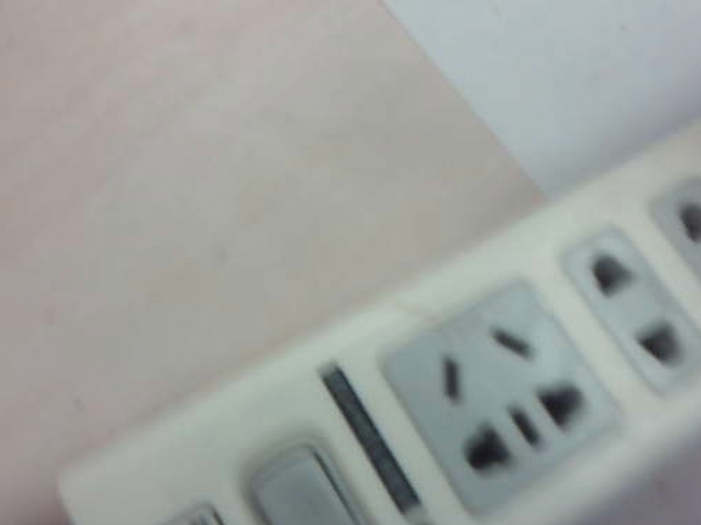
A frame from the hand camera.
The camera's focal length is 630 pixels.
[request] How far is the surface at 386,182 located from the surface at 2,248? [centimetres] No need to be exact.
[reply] 9cm
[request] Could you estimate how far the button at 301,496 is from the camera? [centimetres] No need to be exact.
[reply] 10cm
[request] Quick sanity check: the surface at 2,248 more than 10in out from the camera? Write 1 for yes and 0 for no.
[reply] 0
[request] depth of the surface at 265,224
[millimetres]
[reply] 155mm
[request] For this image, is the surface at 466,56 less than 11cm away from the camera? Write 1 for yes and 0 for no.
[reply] 0
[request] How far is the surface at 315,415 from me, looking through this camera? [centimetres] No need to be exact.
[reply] 10cm
